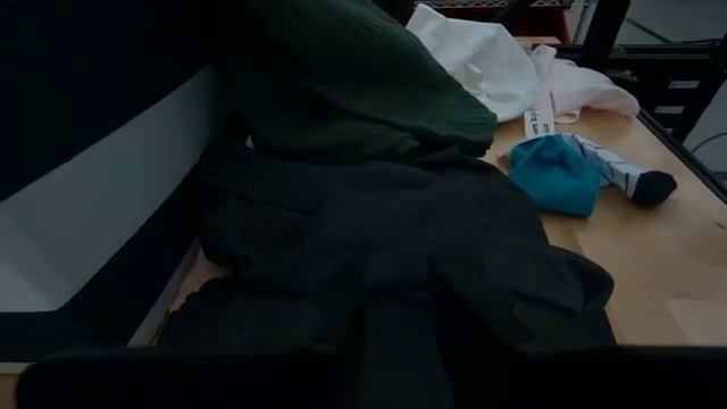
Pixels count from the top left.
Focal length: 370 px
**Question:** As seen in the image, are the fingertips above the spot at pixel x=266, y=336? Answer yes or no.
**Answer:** yes

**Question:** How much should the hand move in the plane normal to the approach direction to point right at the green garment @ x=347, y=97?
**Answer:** 26 millimetres to the left, then 40 millimetres up

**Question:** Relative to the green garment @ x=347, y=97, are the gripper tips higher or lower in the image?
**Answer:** lower

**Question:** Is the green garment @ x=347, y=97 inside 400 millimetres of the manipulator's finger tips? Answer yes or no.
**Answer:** yes

